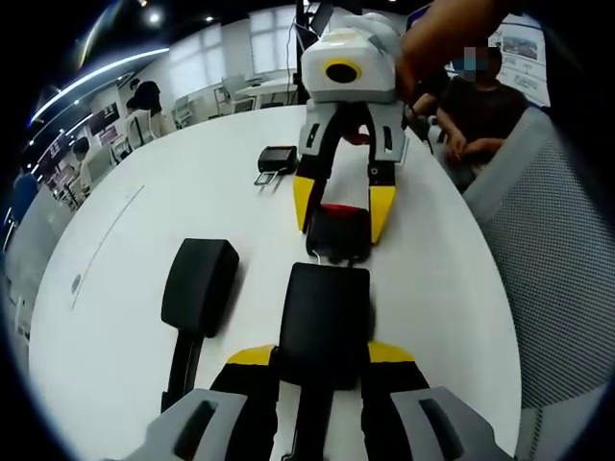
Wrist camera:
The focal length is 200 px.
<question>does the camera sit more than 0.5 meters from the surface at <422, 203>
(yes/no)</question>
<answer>no</answer>
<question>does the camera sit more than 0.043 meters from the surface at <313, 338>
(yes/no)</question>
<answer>yes</answer>
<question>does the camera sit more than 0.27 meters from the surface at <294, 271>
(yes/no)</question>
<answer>no</answer>
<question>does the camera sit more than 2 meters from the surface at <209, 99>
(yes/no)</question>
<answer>yes</answer>
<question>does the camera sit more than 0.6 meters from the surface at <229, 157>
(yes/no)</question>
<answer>no</answer>
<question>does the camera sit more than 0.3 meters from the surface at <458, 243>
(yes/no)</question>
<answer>no</answer>
